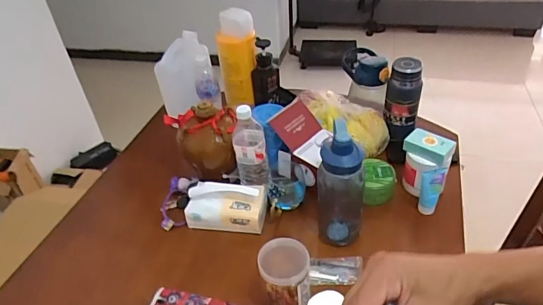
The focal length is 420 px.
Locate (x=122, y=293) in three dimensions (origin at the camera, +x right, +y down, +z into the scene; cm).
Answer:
(-28.9, 27.3, 80.6)

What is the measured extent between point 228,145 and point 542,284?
634 millimetres

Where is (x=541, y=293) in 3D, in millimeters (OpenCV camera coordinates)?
(239, 126, 369)

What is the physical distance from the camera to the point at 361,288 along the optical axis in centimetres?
35.8

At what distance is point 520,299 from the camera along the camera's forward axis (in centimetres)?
37.3

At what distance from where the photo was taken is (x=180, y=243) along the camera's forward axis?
0.880 meters

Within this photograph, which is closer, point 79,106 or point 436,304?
point 436,304

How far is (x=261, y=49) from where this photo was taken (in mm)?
1094

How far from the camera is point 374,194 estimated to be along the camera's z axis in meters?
0.893

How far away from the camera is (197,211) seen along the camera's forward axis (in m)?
0.870

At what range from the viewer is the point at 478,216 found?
212.0 cm

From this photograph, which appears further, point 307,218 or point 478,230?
point 478,230

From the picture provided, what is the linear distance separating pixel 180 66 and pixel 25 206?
63.2 centimetres

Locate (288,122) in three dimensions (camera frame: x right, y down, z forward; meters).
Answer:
(0.039, -0.069, 0.958)

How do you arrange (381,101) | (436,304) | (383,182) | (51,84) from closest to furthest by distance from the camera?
(436,304), (383,182), (381,101), (51,84)

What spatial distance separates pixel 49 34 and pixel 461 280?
1918 mm

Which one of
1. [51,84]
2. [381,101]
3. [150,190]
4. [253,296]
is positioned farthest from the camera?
[51,84]

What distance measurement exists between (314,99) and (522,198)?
159.3 cm

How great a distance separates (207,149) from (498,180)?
72.31 inches

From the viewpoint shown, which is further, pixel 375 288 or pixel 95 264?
pixel 95 264

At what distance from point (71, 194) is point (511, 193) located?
6.694ft

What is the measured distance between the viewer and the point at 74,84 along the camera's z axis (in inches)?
79.98

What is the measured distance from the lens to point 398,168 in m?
0.994
